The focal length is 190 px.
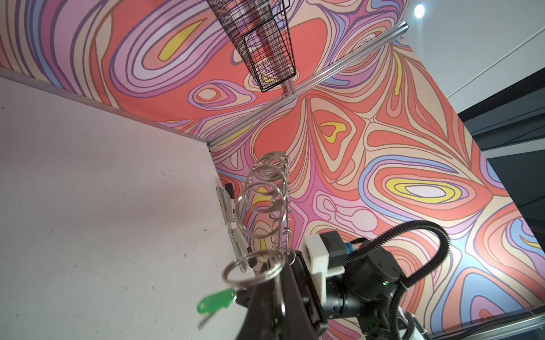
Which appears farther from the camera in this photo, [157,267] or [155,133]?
[155,133]

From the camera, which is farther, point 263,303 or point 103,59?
point 103,59

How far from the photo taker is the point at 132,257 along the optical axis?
1.266 ft

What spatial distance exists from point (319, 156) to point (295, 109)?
0.230 metres

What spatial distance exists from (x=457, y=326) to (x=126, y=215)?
105.9 cm

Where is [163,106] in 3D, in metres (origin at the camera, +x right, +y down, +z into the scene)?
(-0.352, -0.184, 0.610)

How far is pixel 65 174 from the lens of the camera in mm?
344

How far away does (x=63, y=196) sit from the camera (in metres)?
0.327

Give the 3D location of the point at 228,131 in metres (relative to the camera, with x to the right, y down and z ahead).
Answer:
(-0.216, -0.161, 0.919)

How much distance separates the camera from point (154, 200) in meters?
0.491

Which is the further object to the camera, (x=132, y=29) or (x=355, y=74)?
(x=355, y=74)

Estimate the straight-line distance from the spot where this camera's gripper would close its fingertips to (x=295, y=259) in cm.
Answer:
21.2

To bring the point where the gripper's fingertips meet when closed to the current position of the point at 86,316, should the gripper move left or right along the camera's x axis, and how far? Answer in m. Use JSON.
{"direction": "left", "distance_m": 0.286}

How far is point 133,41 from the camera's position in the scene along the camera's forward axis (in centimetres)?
40.9

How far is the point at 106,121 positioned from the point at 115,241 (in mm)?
278

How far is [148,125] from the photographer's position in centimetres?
58.8

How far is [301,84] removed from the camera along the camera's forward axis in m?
0.831

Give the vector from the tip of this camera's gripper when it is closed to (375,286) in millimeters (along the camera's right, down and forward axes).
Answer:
(142, 107, 172)

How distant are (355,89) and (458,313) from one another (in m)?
0.841

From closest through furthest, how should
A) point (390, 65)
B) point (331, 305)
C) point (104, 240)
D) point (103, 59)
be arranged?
1. point (331, 305)
2. point (104, 240)
3. point (103, 59)
4. point (390, 65)

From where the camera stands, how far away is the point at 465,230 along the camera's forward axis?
65.8 centimetres

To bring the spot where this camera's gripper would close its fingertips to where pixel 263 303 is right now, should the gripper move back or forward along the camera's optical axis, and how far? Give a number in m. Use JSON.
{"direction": "back", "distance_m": 0.027}

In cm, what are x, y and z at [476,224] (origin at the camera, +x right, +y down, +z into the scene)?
(69.3, 18.4, 65.1)

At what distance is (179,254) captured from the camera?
487 mm

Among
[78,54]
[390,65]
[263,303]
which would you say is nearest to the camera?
[263,303]

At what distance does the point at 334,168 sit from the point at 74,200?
75.8cm

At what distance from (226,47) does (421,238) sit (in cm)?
88.2
